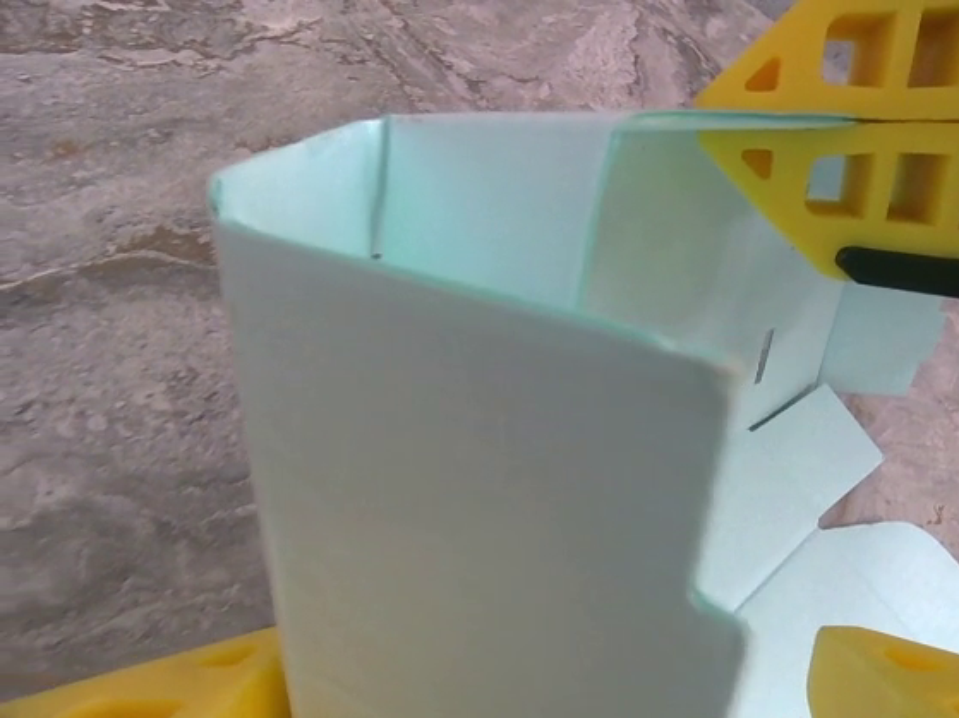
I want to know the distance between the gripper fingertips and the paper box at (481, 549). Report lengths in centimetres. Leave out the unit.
4.2
